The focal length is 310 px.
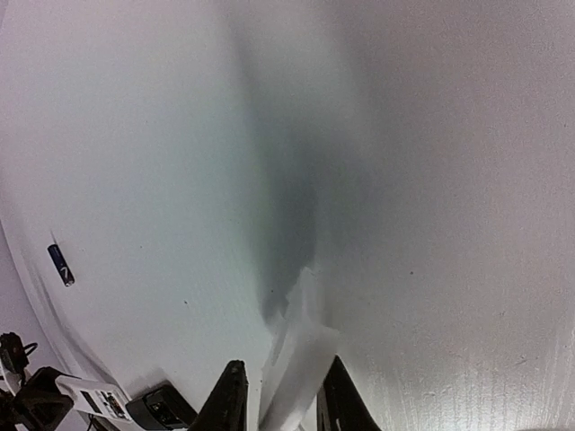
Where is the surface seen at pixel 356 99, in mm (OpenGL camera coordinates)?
(19, 29, -72)

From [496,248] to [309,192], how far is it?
0.053m

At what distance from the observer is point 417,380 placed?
8.6 centimetres

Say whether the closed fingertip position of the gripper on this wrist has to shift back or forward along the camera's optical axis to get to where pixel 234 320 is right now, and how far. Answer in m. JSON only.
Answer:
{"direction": "forward", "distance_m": 0.030}

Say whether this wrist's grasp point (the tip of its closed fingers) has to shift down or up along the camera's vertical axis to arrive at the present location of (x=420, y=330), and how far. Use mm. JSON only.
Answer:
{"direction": "up", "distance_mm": 18}

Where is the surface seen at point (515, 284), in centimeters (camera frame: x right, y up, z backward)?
(6.0, -1.8, -6.2)

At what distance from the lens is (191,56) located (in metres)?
0.095

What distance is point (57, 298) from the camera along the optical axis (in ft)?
1.063

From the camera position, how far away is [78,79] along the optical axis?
0.470 ft

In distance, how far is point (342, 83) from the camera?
0.239 ft

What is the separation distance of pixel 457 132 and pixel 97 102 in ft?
0.530

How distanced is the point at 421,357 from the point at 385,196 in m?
0.052

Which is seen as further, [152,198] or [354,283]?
[152,198]

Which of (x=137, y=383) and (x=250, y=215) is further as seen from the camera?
(x=137, y=383)

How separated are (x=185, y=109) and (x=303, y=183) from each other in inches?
2.07

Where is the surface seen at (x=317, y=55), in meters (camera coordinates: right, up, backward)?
(0.010, 0.042, -0.074)

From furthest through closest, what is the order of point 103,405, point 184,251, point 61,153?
point 103,405
point 61,153
point 184,251

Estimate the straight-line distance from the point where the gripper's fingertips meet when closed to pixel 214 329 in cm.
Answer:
5.0

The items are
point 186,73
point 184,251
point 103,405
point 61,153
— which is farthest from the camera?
point 103,405

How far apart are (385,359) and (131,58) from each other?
154mm

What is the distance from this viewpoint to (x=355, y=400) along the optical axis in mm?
68

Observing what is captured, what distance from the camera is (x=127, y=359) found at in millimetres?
224

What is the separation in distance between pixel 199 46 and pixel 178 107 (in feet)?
0.079

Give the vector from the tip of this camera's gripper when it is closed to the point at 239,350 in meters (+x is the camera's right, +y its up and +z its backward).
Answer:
(-0.018, -0.008, -0.035)

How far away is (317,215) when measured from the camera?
8.8cm

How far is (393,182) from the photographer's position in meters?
0.074

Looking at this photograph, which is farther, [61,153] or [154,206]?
[61,153]
